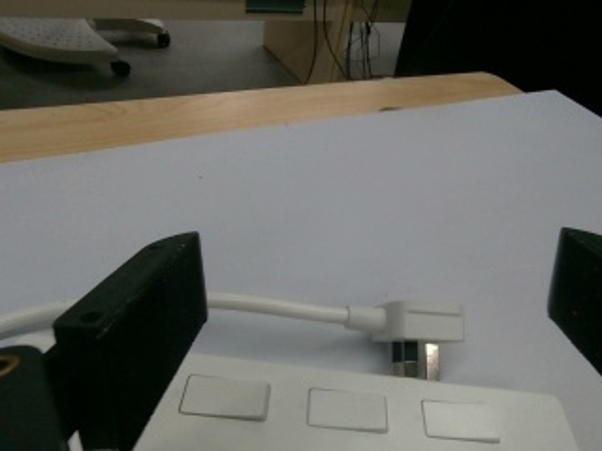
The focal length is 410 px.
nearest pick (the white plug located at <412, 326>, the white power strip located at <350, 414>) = white power strip
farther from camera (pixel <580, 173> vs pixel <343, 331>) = pixel <580, 173>
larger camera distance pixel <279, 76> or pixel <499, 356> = pixel <279, 76>
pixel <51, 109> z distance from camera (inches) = 13
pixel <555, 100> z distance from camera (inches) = 19
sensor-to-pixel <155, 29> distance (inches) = 73
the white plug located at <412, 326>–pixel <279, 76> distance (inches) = 71
